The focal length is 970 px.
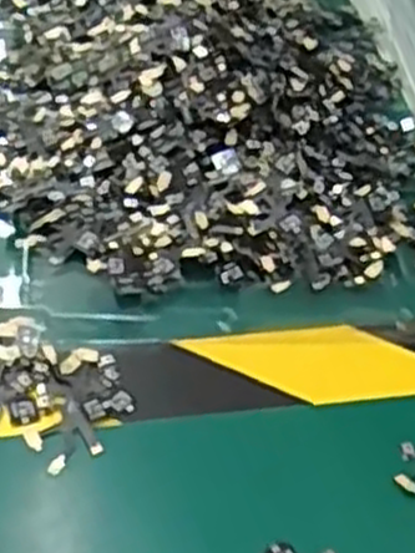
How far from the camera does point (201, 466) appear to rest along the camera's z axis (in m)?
0.369

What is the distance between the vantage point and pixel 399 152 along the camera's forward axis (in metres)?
0.511

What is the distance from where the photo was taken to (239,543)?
349mm

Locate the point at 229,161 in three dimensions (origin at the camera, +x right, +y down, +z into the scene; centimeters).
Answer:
(1.1, -5.6, 47.4)

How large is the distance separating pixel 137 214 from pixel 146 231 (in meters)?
0.013

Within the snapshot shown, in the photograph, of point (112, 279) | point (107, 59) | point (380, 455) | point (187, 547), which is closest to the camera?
point (187, 547)

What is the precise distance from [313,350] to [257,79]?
16.4 cm

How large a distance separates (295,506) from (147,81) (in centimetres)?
23.6

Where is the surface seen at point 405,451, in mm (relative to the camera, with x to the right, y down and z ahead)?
(77, 68, 385)

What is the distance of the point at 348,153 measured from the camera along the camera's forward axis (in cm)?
50.0

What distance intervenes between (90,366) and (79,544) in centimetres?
7.9

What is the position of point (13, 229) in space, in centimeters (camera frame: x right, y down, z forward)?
(-9.0, -2.2, 44.5)

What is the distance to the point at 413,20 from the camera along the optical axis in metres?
0.594

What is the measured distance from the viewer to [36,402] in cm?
38.1

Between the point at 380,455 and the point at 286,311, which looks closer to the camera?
the point at 380,455

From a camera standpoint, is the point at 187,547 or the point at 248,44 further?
the point at 248,44

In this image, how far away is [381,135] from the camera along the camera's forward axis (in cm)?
52.1

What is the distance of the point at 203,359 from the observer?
15.95 inches

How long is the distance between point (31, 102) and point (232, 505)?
24.8cm

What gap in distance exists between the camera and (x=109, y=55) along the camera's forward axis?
511mm

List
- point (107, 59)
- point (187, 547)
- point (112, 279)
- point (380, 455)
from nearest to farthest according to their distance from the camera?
point (187, 547) < point (380, 455) < point (112, 279) < point (107, 59)

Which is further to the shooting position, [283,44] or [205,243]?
[283,44]
